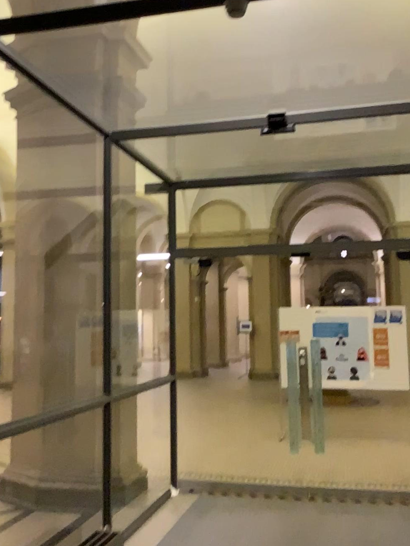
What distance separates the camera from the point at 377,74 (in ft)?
12.9

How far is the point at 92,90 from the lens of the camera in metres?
4.36

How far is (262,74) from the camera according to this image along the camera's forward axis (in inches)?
154

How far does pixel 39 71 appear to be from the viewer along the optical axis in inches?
149

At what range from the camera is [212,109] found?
4457 mm

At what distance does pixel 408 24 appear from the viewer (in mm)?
3493

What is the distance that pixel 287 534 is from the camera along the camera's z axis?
5084mm
